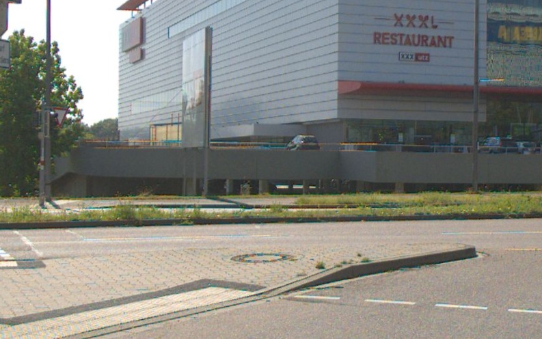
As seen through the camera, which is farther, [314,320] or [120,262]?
[120,262]

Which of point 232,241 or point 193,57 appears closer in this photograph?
point 232,241

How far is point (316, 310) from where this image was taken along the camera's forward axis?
10.0m

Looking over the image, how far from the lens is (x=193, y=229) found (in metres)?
19.3

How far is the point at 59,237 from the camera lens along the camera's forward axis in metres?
17.9

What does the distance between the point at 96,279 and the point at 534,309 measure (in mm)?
4615

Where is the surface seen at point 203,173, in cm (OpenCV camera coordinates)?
(-302, 16, 5000)

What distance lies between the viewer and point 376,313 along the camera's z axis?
9.98 m

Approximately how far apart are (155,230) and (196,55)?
24.3 metres

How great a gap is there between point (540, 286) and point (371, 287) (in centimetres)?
186

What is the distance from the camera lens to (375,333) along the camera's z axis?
29.3 ft

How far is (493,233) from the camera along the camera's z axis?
18477 millimetres

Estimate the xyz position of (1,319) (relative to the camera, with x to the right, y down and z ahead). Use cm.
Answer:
(-223, 119, 932)

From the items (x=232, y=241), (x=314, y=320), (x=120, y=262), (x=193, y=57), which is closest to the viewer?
(x=314, y=320)

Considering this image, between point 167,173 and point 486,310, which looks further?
point 167,173

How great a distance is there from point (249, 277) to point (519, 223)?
10418 millimetres

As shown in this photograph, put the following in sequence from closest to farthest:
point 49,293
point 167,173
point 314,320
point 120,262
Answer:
point 314,320
point 49,293
point 120,262
point 167,173

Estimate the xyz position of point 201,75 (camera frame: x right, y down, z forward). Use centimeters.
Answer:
(-265, -341, 4212)

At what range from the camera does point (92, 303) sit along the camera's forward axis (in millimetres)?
10310

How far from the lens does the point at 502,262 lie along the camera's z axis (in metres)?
13.5

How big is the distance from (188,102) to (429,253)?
31.1 meters

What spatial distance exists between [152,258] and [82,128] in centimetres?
4214

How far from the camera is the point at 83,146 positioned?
177 feet
